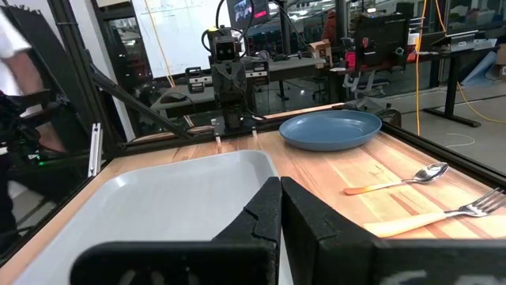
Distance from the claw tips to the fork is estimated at 40 cm.
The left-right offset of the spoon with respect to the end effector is 28 cm right.
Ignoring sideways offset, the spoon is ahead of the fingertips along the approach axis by 28 cm.
